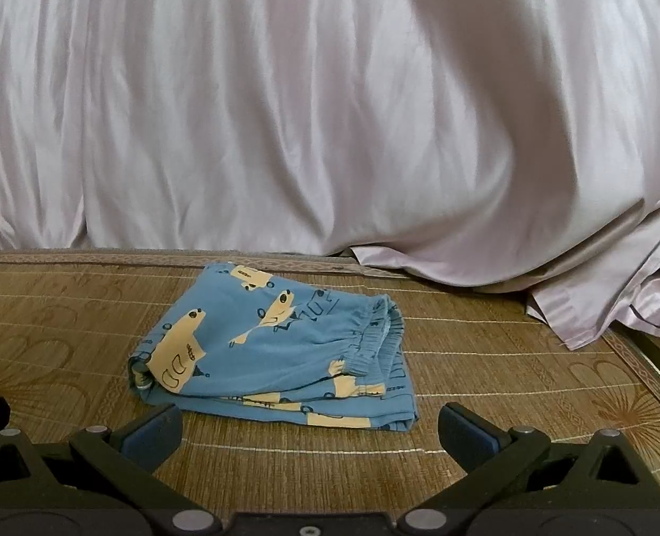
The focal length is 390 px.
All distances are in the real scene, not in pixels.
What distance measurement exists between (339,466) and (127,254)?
1.508 ft

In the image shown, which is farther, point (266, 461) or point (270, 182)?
point (270, 182)

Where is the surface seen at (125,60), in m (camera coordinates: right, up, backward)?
(-0.289, 0.309, -0.459)

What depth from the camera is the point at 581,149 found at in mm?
392

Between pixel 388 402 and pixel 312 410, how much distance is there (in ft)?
0.215

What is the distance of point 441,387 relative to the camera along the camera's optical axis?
14.08 inches

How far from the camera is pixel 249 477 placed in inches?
9.50

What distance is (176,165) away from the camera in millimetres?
540

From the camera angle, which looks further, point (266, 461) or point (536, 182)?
point (536, 182)

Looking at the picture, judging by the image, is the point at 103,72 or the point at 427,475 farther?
the point at 103,72

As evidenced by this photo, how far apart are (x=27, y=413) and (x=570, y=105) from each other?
652 millimetres

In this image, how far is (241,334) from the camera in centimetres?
35.3

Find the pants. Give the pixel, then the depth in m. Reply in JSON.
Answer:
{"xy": [285, 353], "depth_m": 0.332}

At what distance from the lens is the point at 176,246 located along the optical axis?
0.593 meters

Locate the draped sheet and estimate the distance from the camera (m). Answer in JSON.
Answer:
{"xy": [306, 104], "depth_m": 0.524}

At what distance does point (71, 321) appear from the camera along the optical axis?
381mm

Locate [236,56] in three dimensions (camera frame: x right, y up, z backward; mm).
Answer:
(-124, 296, -482)

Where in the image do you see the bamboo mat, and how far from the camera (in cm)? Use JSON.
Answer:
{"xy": [41, 316], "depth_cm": 37.7}

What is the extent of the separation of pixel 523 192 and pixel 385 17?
0.980 ft

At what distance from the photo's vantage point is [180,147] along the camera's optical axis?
0.529 metres
